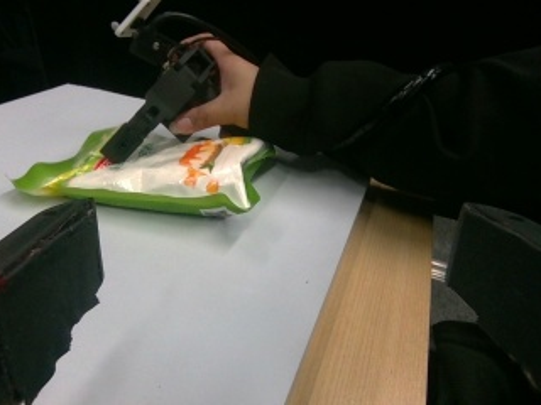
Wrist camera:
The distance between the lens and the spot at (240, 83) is 13.2 inches.
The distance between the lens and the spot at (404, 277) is 11.7 inches.
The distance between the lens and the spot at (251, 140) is 13.6 inches.
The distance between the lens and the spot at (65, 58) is 49.1 inches.
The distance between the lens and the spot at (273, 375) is 7.6 inches.
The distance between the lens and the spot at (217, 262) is 10.3 inches.
